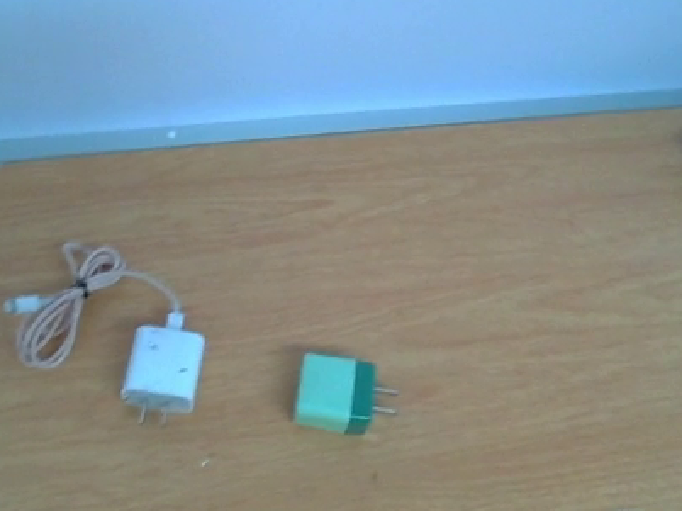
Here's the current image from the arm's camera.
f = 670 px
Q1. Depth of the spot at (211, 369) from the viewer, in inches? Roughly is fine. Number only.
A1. 16

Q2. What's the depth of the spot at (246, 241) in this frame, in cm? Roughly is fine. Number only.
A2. 47

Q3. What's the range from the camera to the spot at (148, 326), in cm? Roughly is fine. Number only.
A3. 42

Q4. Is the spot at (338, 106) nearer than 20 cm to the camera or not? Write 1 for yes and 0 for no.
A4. 0

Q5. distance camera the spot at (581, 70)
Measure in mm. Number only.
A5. 601

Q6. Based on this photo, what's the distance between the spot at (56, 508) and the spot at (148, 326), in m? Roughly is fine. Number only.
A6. 0.12

